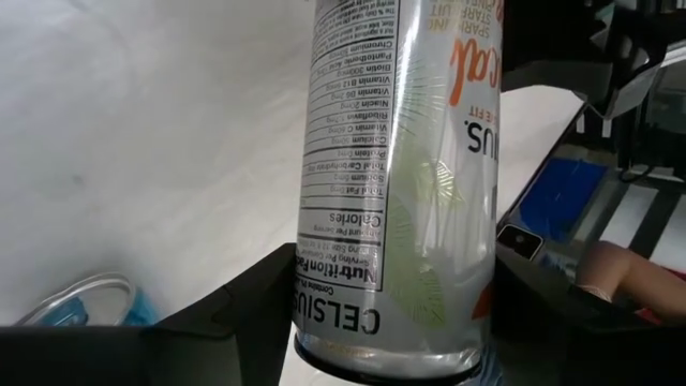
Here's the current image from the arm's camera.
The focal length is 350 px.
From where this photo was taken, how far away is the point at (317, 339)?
3.2 in.
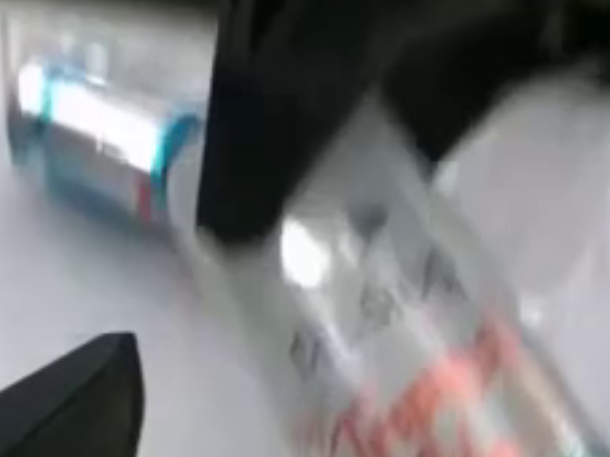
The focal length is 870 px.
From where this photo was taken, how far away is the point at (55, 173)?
13.0 in.
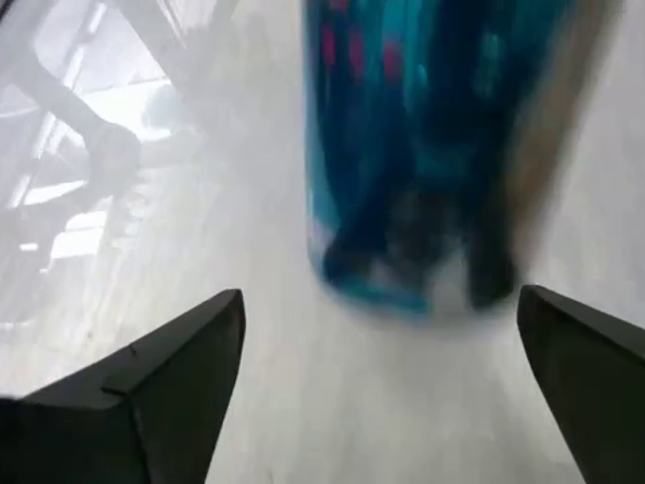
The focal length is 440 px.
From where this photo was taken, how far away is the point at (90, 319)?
8.0 in.
